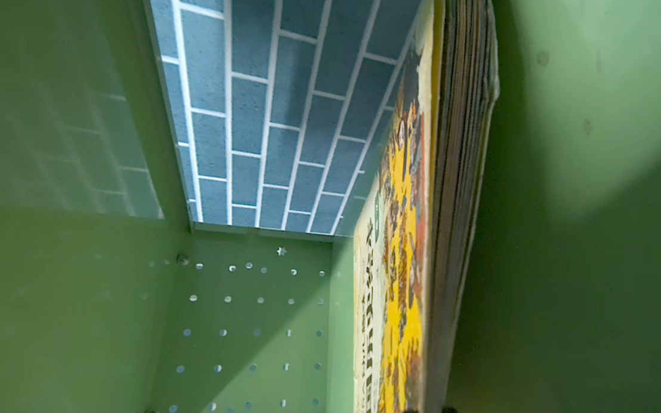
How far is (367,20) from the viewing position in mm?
386

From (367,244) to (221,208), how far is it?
44.7 cm

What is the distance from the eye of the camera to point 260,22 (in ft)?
1.313

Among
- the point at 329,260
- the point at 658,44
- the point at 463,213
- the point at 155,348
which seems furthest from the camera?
the point at 329,260

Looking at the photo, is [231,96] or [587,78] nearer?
[587,78]

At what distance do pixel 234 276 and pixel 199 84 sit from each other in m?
0.194

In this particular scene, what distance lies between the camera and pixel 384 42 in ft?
1.327

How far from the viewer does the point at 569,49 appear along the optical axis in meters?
0.090

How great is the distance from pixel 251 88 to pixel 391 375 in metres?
0.378

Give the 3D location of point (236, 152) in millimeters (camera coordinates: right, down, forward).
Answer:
(-113, -65, 559)

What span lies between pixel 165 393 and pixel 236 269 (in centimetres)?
11.7

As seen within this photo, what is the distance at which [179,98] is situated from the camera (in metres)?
0.484

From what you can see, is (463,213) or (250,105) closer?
(463,213)

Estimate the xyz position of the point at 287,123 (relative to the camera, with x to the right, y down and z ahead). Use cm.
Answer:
(-4.6, -9.3, 51.0)

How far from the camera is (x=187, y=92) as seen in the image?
47.7 cm

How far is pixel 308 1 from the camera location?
376 millimetres

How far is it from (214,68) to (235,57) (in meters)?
0.028

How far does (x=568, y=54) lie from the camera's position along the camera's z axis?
0.297 ft

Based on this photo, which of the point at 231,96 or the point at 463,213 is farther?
the point at 231,96

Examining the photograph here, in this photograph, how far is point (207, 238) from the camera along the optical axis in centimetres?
45.9

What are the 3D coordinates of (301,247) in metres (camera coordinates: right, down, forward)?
(-0.027, 0.044, 0.474)

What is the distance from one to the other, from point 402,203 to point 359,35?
0.965 feet

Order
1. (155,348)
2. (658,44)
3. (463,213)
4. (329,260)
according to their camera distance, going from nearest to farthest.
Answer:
1. (658,44)
2. (463,213)
3. (155,348)
4. (329,260)
